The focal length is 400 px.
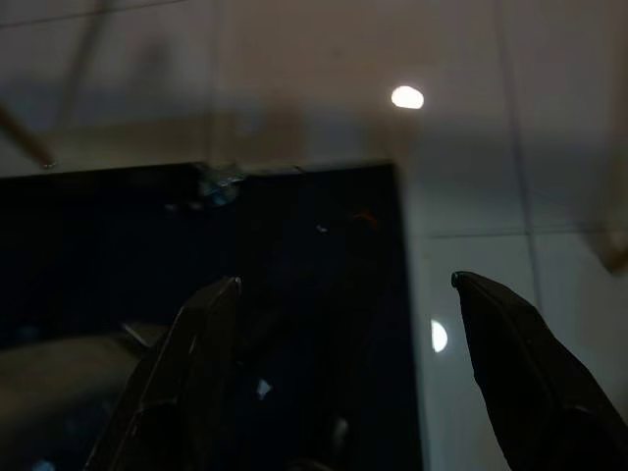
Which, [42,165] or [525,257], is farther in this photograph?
[42,165]

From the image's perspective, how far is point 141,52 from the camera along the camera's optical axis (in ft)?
2.945

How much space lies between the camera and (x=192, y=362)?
7.6 centimetres

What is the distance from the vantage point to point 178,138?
80.8cm

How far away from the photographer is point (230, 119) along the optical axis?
78.1 cm

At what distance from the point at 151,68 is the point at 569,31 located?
2.793ft

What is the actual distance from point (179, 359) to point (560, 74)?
35.10 inches

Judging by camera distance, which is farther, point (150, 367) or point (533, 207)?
point (533, 207)

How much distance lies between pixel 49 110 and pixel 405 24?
0.825 m

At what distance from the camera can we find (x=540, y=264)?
623 millimetres

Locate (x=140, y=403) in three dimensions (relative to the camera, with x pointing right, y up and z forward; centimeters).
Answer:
(-3.0, -3.0, 6.8)

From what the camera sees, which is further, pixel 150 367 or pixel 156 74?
pixel 156 74

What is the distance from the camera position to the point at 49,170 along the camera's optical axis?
2.920ft

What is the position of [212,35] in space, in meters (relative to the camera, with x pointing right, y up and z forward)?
(-0.209, 0.398, 0.816)

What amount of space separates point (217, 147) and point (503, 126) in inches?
21.02

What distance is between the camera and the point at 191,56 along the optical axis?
0.822 m

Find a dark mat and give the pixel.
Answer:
(196, 236)

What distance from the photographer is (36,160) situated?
2.939 ft
